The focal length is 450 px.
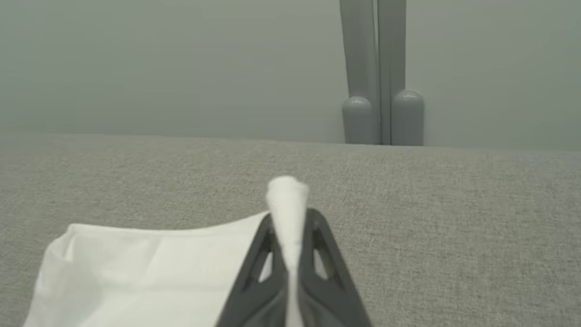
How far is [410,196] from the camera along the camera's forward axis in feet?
0.720

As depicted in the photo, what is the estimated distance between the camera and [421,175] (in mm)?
233

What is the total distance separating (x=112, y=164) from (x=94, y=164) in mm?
14

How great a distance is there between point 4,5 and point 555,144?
64.1 centimetres

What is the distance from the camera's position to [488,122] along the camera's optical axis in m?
0.476

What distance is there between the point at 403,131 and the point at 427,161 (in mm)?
267

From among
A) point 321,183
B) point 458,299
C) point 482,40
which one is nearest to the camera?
point 458,299

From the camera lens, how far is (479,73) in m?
0.445

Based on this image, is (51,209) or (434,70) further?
(434,70)

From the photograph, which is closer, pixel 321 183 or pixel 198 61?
pixel 321 183

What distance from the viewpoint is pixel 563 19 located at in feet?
1.294

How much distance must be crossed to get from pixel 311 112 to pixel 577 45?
26.0 centimetres

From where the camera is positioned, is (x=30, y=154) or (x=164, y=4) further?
(x=164, y=4)

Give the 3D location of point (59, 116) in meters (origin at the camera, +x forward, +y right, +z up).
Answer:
(0.615, -0.324, 0.066)

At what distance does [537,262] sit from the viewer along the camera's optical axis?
17.9cm

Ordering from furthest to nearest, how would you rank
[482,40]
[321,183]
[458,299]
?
1. [482,40]
2. [321,183]
3. [458,299]

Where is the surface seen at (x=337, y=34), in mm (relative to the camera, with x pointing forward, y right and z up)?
(442, 46, 126)

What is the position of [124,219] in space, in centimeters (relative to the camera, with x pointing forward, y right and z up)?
(23.1, -8.8, -2.9)

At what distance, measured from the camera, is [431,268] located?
0.182m

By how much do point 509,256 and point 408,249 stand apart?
40 millimetres

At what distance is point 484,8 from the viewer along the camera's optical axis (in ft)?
1.335

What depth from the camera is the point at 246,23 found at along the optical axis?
0.456 m

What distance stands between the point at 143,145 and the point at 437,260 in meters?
0.204
